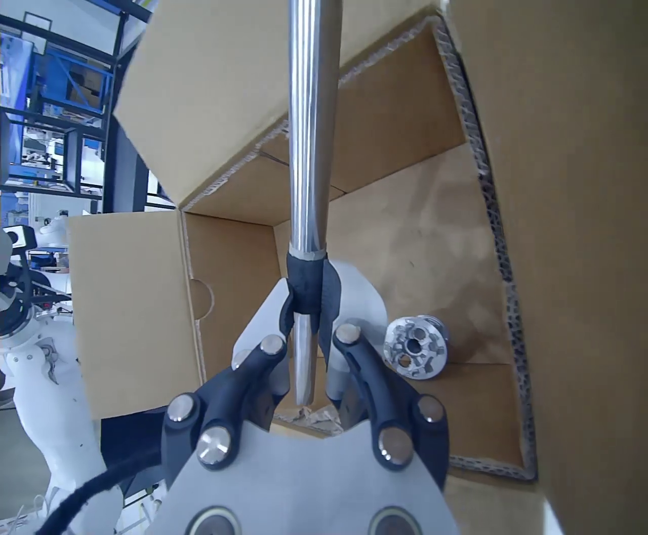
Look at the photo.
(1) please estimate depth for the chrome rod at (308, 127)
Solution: 85 mm
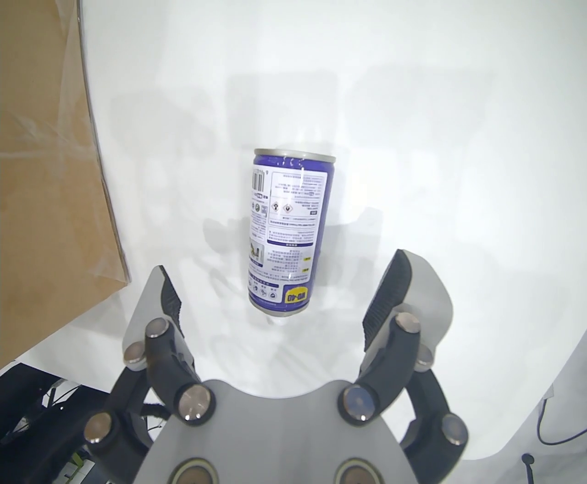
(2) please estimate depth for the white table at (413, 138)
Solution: 134 mm
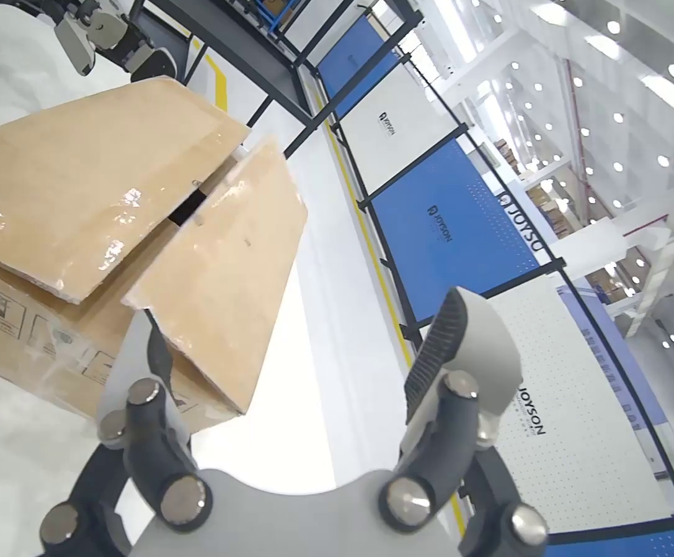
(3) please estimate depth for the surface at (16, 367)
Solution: 205 mm
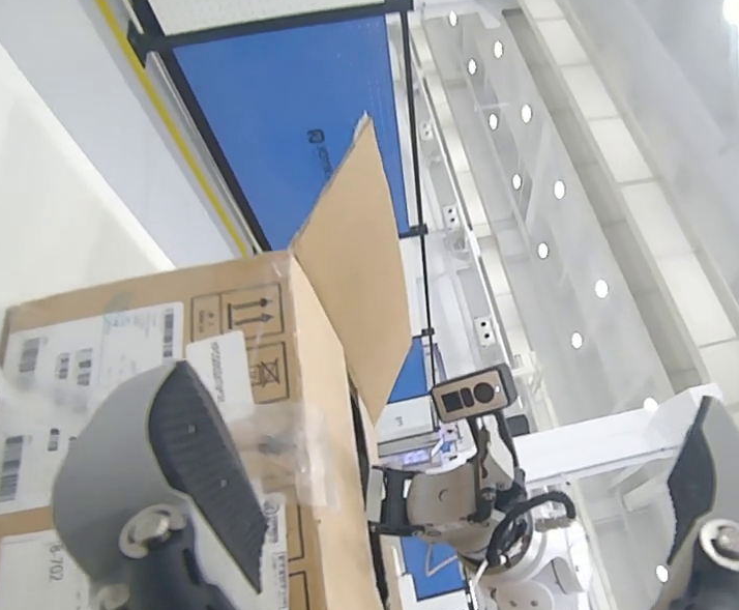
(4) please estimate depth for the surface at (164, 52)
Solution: 2359 mm
